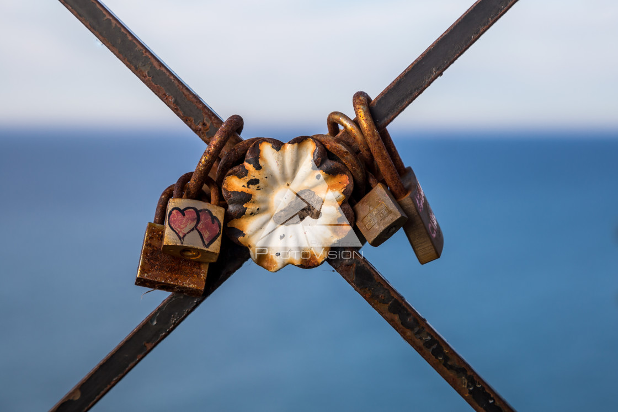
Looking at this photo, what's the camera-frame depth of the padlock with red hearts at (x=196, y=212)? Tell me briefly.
Close to 425 mm.
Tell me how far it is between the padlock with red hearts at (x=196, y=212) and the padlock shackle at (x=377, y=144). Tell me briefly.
About 91 mm.
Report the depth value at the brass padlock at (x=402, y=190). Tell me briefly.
I'd say 431 mm.
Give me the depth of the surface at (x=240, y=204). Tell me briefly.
Maybe 440 mm.
